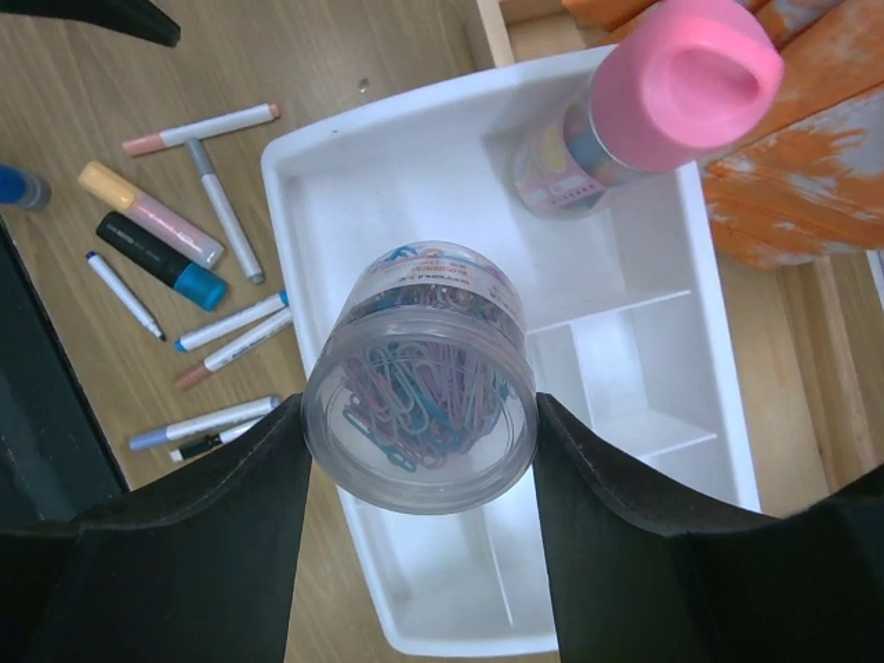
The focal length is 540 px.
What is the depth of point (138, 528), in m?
0.063
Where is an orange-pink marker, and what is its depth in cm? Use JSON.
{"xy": [263, 113], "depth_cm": 43.0}
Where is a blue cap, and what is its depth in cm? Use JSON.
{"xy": [198, 283], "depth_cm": 42.6}
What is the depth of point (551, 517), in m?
0.111
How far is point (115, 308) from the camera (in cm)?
43.4
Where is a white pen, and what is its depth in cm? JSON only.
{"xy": [93, 258], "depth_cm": 42.1}
